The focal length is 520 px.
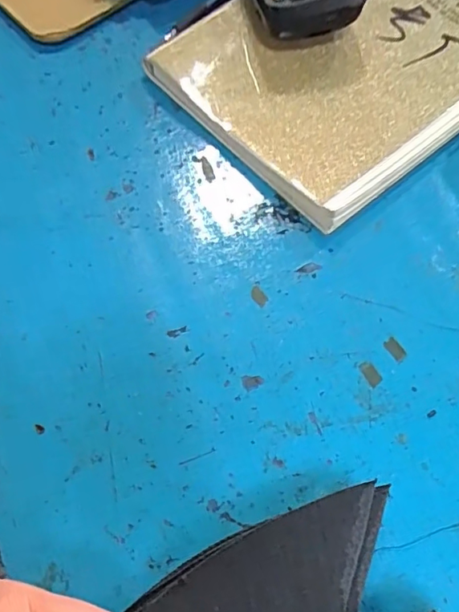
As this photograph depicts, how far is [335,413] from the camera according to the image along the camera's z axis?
27.3 centimetres

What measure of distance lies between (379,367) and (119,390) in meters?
0.14

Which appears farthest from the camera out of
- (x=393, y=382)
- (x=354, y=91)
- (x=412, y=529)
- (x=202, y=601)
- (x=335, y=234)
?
(x=354, y=91)

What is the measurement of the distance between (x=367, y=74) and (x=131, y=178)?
0.553 ft

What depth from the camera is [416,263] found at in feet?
1.03

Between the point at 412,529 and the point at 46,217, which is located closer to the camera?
the point at 412,529

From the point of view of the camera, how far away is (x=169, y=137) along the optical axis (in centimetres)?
36.9

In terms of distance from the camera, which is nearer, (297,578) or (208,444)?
(297,578)

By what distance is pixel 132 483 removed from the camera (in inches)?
10.11

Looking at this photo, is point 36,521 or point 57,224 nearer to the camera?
point 36,521

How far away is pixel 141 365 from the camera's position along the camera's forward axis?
0.29 meters

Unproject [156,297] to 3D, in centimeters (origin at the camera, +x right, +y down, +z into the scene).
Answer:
(-4.2, -0.2, 31.1)

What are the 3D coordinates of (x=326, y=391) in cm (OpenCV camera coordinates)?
(5.3, 4.8, 27.9)

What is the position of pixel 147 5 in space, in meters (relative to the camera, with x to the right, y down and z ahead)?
(-0.059, -0.209, 0.427)

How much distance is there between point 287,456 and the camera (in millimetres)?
262

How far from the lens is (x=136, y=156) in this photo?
0.36 m

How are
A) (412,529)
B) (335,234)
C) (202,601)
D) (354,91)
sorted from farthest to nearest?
(354,91), (335,234), (412,529), (202,601)

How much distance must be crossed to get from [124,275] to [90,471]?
11.9 centimetres

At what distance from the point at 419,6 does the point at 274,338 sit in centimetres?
26.3

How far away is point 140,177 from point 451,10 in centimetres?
24.3

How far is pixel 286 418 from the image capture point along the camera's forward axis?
10.72 inches

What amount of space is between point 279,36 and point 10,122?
186 mm

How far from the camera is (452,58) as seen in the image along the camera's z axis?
381mm
